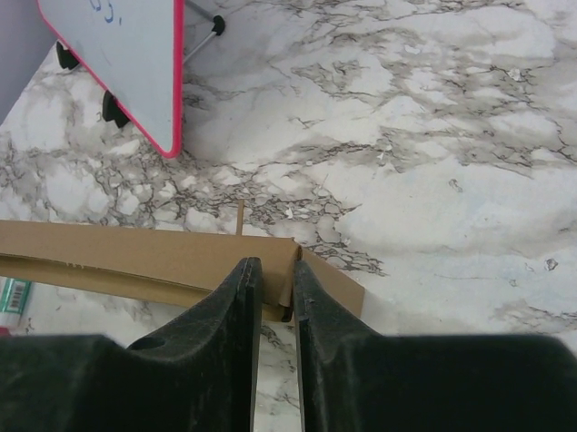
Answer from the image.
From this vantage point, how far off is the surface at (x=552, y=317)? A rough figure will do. 233 millimetres
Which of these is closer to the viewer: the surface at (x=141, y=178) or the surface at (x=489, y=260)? The surface at (x=489, y=260)
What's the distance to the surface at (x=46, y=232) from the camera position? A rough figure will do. 224 millimetres
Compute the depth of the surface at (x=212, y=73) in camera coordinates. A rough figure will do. 420 millimetres
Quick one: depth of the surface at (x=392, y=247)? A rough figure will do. 283 millimetres
